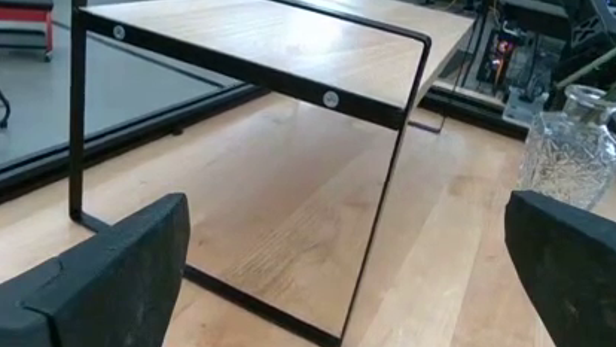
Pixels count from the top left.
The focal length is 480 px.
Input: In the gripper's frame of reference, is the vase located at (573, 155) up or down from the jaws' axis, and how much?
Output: down 10 cm
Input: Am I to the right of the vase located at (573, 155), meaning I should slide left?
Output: nope
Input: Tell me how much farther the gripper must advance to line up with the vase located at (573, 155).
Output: approximately 25 cm
